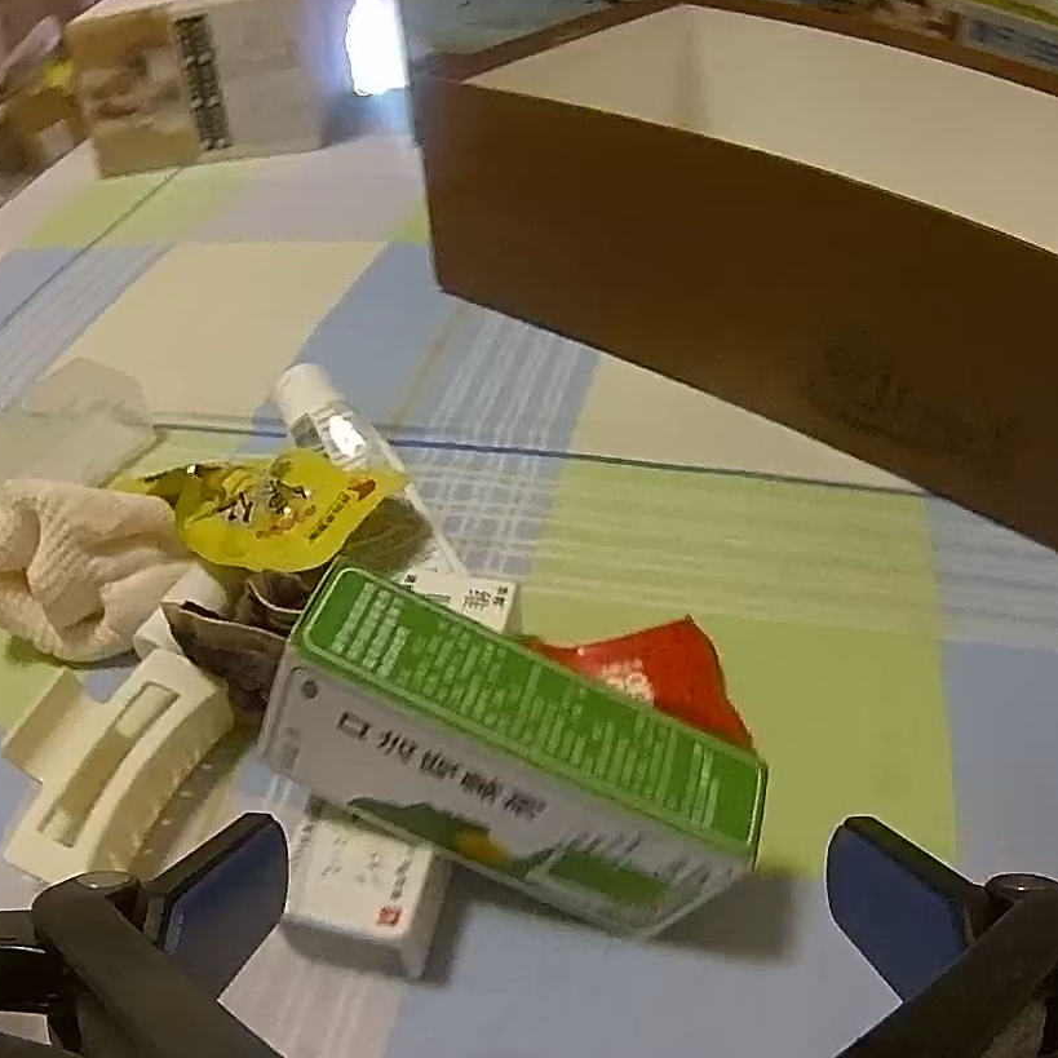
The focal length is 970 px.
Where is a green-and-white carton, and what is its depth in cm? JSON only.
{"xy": [447, 733], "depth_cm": 19.7}
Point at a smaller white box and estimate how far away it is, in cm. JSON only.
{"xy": [211, 62], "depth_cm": 56.7}
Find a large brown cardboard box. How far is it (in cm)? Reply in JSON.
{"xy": [915, 249], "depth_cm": 30.6}
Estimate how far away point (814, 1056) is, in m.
0.225
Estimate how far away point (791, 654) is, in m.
0.318
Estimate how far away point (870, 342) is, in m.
0.346
